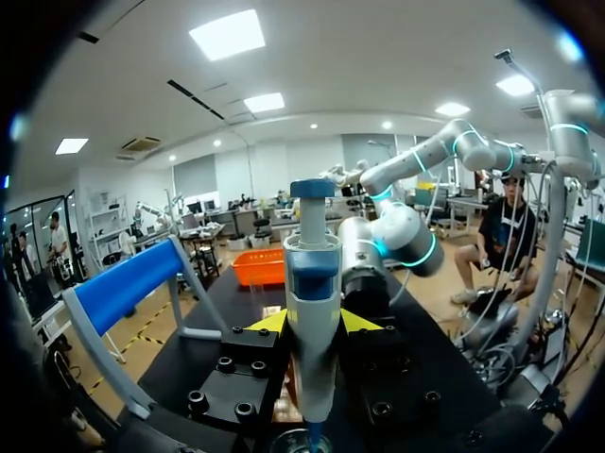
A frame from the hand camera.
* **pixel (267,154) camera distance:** 198.4 inches
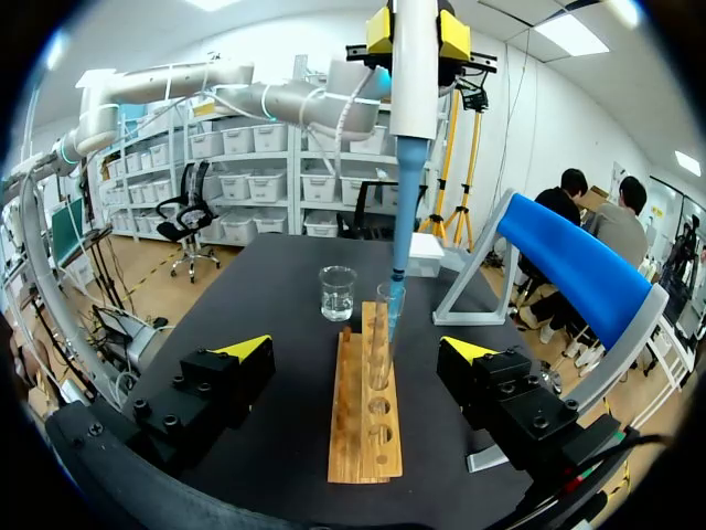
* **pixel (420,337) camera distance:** 15.2 inches
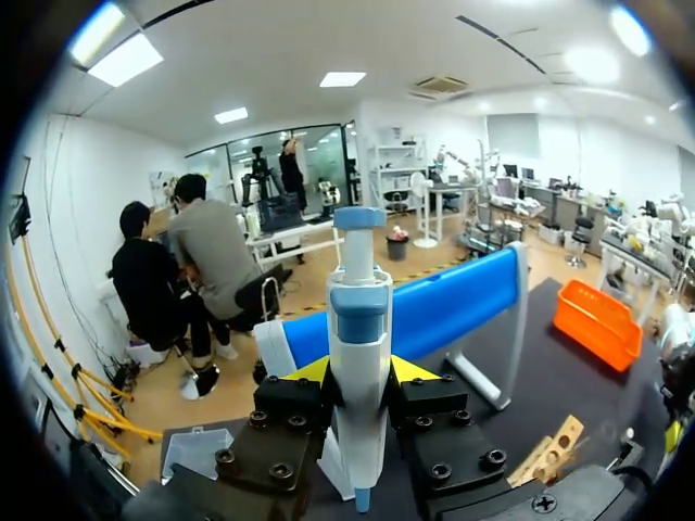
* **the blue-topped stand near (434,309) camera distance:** 7.6 inches
